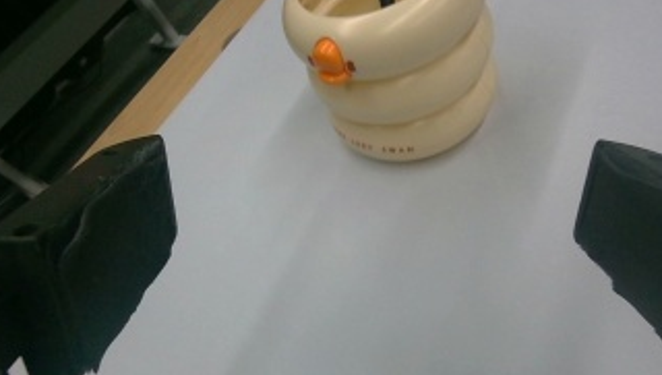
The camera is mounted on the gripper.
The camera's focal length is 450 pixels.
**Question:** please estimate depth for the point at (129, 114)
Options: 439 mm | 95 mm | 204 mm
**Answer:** 439 mm

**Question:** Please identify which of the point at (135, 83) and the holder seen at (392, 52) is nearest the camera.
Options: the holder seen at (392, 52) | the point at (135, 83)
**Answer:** the holder seen at (392, 52)

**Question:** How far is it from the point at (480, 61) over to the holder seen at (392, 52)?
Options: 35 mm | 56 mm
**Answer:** 56 mm

